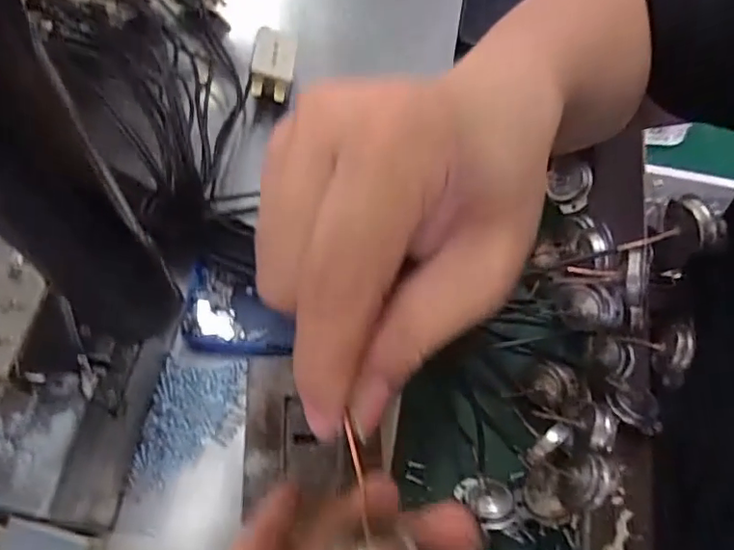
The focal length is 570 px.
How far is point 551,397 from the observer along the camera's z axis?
30.4cm

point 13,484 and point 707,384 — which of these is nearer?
point 13,484

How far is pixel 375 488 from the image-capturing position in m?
0.15

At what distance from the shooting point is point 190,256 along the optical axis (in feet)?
0.99

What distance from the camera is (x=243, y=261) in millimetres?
308

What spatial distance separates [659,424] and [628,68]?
19.0cm

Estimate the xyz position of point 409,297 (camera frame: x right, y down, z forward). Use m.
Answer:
(0.010, 0.007, 0.153)

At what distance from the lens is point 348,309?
0.13 metres

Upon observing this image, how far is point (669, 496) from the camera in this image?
302 millimetres

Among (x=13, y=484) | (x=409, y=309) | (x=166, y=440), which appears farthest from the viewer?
(x=166, y=440)

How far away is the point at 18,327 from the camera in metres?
0.20

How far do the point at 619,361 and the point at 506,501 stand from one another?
3.85 inches

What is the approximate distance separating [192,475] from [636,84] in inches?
12.37

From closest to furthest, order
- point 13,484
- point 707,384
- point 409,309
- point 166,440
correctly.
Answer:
point 409,309, point 13,484, point 166,440, point 707,384

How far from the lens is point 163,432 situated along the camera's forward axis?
0.912 ft

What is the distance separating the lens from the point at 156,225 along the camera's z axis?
0.29 meters

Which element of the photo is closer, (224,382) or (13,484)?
(13,484)

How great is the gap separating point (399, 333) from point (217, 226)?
0.590ft

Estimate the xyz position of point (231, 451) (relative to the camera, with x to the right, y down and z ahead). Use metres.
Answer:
(-0.071, 0.092, 0.285)

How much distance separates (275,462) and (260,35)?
263mm

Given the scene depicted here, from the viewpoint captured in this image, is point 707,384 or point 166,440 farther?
point 707,384

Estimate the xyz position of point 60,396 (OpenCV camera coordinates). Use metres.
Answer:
(-0.121, 0.048, 0.210)

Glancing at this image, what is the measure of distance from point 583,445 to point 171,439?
0.651ft
